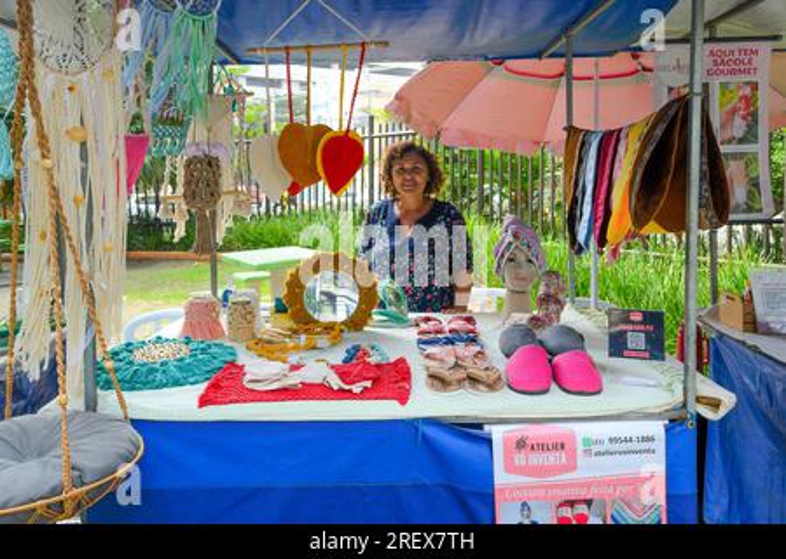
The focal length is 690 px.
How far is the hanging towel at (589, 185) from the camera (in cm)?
214.6
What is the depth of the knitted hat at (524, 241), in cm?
234.2
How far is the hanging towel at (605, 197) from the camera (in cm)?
207.0
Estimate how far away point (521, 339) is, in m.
1.91
